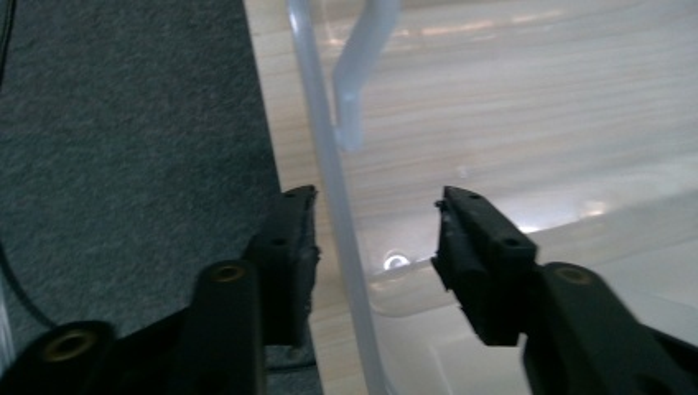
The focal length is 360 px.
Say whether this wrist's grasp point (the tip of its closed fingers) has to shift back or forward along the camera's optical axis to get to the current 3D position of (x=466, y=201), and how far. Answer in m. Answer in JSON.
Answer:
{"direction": "back", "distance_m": 0.017}

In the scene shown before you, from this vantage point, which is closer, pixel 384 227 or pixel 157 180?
pixel 384 227

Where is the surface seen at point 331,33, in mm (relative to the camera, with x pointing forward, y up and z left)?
(183, 84, 9)

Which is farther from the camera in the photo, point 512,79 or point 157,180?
point 157,180

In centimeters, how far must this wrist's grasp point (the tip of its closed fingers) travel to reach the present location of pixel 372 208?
7.3

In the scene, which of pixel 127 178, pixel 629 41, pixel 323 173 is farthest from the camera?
pixel 127 178

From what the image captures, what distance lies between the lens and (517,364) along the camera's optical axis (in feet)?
0.648

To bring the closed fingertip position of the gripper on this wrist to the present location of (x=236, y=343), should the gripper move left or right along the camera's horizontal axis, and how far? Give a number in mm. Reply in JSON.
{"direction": "left", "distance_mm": 26}

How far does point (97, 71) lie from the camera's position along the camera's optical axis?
2.425ft

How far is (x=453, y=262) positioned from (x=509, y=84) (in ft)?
0.494

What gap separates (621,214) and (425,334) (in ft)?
0.439

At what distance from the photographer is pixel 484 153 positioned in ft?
0.637

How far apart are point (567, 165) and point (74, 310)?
91.4 centimetres

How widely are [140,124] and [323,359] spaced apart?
75.0 centimetres

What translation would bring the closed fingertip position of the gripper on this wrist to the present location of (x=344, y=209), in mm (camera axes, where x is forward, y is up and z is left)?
(70, 1, 12)

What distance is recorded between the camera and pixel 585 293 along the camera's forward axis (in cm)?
6.4

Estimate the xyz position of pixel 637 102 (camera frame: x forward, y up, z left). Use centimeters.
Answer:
(20.6, 5.5, -16.8)

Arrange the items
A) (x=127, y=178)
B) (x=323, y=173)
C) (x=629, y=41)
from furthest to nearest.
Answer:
(x=127, y=178) → (x=629, y=41) → (x=323, y=173)

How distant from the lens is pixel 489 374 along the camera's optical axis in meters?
0.196

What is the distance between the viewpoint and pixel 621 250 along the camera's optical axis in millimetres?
205

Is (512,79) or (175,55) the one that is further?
(175,55)

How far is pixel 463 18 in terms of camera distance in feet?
0.631

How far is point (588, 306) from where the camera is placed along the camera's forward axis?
0.061 meters

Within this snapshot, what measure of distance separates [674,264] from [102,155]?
2.927 feet

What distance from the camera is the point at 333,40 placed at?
183 millimetres

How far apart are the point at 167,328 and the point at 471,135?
17.2 cm

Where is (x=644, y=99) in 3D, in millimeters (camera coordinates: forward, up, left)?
(207, 57, -173)
